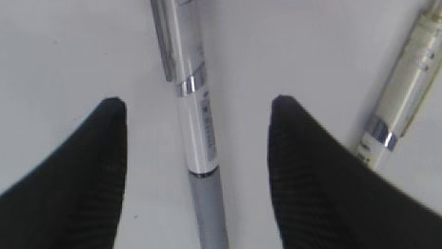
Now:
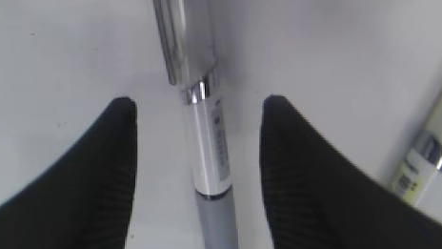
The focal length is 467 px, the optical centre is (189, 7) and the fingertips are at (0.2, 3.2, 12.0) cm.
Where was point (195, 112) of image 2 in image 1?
[187, 103]
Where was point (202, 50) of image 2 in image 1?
[192, 51]
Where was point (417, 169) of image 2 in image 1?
[369, 147]
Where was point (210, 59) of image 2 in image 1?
[199, 58]
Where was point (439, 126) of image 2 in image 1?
[385, 111]
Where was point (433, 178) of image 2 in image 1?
[382, 155]
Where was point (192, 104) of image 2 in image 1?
[185, 96]
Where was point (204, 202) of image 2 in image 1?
[195, 180]
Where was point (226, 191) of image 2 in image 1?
[213, 170]
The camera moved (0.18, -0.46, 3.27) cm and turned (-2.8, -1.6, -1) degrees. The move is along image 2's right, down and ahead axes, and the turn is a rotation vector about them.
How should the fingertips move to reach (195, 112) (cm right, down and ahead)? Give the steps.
Same point in image 1: (187, 103)
Lens distortion: small
With the camera's turn undone = (187, 103) rotated by (2.8, 1.6, 1) degrees = (199, 80)
Disparity in y = 80 - 112 = -32 px
Pixels from centre = 80 - 7 = 73 px
Depth = (focal length × move down - pixels from centre × move ahead) / disparity = (467 × (-0.46) - 73 × 3.27) / (-32) = (-214.82 - 238.71) / (-32) = -453.53 / (-32) = 14.2 cm
Right of the camera = (x - centre x) × depth / focal length = (195 - 189) × 14.2 / 467 = 0.2 cm
Down from the camera = (y - centre y) × depth / focal length = (112 - 7) × 14.2 / 467 = 3.2 cm
From the fingertips = (right, down, depth) - fingertips = (0.2, 3.2, 14.2) - (0.2, 3.2, 12.0) = (0.0, 0.0, 2.2) cm
Between the fingers? no
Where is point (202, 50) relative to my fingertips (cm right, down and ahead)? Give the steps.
Same point in image 1: (192, 51)
Lens distortion: small
With the camera's turn undone = (192, 51) rotated by (2.8, 1.6, 1) degrees = (204, 28)
Disparity in y = 28 - 50 = -22 px
Pixels from centre = 28 - 7 = 21 px
Depth = (focal length × move down - pixels from centre × move ahead) / disparity = (467 × (-0.46) - 21 × 3.27) / (-22) = (-214.82 - 68.67) / (-22) = -283.49 / (-22) = 12.9 cm
Right of the camera = (x - centre x) × depth / focal length = (202 - 189) × 12.9 / 467 = 0.4 cm
Down from the camera = (y - centre y) × depth / focal length = (50 - 7) × 12.9 / 467 = 1.2 cm
From the fingertips = (right, down, depth) - fingertips = (0.4, 1.2, 12.9) - (0.2, 3.2, 12.0) = (0.2, -2.0, 0.9) cm
Between the fingers? no
